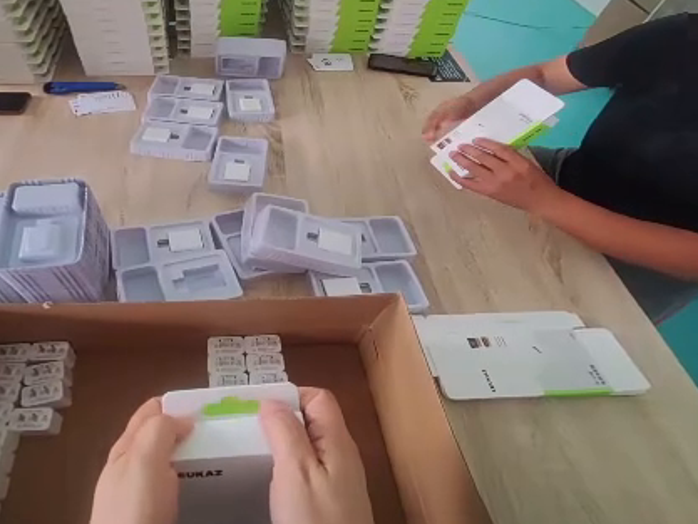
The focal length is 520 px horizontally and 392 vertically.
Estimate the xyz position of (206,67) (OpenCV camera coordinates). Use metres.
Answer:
(-0.277, -0.509, 0.933)

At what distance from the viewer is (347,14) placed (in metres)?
0.97

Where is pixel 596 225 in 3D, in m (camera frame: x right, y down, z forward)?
(0.331, -0.078, 0.814)

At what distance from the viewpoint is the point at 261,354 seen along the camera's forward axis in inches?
24.72

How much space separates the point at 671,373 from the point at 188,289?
0.59 metres

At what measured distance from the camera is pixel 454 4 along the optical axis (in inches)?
38.86

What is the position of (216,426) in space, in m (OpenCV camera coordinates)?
(-0.086, 0.131, 0.361)

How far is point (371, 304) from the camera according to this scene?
24.51 inches

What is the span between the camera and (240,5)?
0.87 m

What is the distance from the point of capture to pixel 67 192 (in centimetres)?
55.2

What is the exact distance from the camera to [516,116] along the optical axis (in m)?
0.75

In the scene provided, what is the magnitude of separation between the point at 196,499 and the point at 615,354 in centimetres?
57.5

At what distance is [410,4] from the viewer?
0.97 metres

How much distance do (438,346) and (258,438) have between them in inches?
15.61

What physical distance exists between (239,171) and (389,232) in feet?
0.85

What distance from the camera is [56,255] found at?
53.2 centimetres
